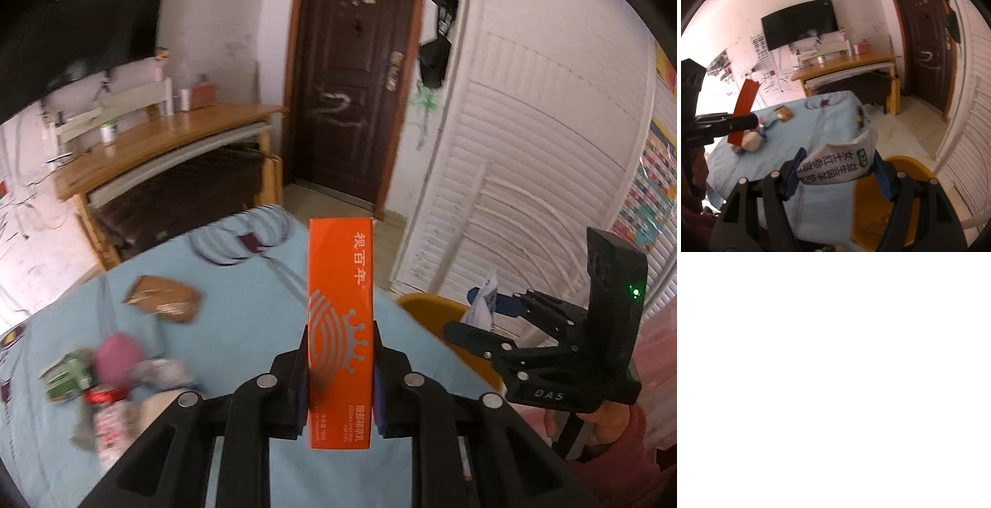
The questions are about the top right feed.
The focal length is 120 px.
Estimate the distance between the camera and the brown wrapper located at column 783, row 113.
Measured from the camera, the brown wrapper located at column 783, row 113 is 32.0 centimeters away.

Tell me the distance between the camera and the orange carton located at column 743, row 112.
From the viewpoint of this photo, the orange carton located at column 743, row 112 is 11.8 centimeters away.

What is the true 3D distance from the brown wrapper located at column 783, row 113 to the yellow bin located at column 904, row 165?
In the real scene, the brown wrapper located at column 783, row 113 and the yellow bin located at column 904, row 165 are separated by 35.9 centimeters, point to point.

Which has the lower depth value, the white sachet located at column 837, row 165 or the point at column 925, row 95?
The white sachet located at column 837, row 165 and the point at column 925, row 95 differ in depth, and the closer of them is the white sachet located at column 837, row 165.

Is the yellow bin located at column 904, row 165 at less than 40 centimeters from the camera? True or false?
true

